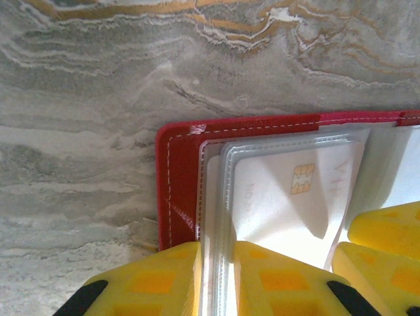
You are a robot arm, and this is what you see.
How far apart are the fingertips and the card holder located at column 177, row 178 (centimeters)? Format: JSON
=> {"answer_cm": 3.4}
